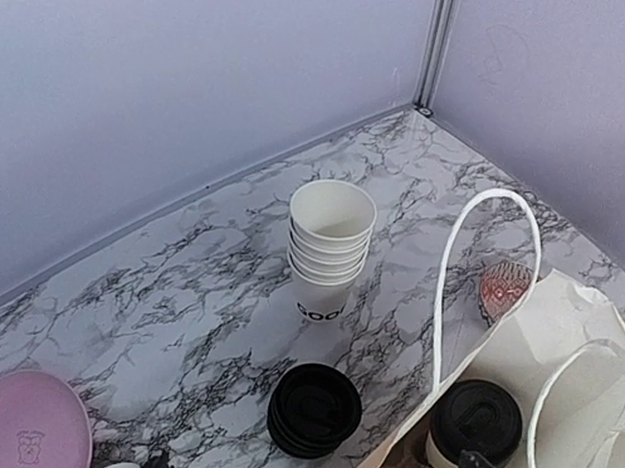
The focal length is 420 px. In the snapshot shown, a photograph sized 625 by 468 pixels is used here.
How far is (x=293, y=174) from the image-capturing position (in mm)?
731

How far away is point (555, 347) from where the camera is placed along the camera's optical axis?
0.997 ft

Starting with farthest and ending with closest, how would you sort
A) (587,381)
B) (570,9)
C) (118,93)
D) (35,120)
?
(570,9) > (118,93) > (35,120) > (587,381)

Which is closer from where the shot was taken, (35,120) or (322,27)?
(35,120)

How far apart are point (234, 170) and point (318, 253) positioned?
14.41 inches

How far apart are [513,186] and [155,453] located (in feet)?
2.421

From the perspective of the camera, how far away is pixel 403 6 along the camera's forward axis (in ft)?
2.362

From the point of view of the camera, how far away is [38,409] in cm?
42.3

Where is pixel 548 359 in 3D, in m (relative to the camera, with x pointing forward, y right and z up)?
(0.310, 0.201, -0.103)

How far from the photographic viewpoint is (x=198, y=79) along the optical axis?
1.872 feet

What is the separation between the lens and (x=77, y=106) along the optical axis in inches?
18.61

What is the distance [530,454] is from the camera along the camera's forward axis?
18.8 cm

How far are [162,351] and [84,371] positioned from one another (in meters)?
0.110

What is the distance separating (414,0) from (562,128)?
14.78 inches

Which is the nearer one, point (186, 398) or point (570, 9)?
point (186, 398)

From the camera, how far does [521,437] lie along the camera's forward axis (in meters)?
0.328

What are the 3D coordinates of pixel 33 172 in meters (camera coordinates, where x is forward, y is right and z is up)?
(0.480, -0.372, 0.087)

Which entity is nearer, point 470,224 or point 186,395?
point 186,395

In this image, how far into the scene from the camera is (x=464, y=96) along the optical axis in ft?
2.832

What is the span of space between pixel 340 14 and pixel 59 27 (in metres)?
0.441

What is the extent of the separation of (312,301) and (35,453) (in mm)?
393

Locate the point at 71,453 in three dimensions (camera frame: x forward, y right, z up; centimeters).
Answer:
(39.4, -28.4, -25.2)

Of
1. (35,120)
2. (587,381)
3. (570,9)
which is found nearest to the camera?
(587,381)
